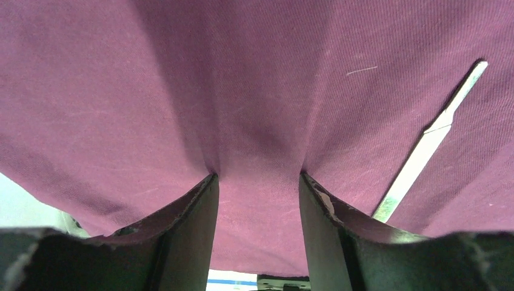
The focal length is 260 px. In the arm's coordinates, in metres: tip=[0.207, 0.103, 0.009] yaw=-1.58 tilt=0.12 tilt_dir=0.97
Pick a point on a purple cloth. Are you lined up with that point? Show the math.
Purple cloth: at (163, 92)
Going straight down, the gripper lands at: (257, 179)
Gap right in the image ≈ -0.038 m
Gap up in the image ≈ 0.060 m
Image right, in the arm's axes = (cos(yaw), sin(yaw)) = (cos(-1.58), sin(-1.58)) = (-0.009, -1.000)
Image up, in the arm's axes = (-sin(yaw), cos(yaw)) = (1.000, -0.009)
Move = gap right × image right + gap up × image up = -0.038 × (-0.009, -1.000) + 0.060 × (1.000, -0.009) = (0.060, 0.037) m
Goal = tip + move = (0.207, 0.103) + (0.060, 0.037) = (0.267, 0.140) m
Distance to move = √(0.060² + 0.037²) = 0.070 m
Lined up (within 0.02 m)? 0.070 ≥ 0.02, so no
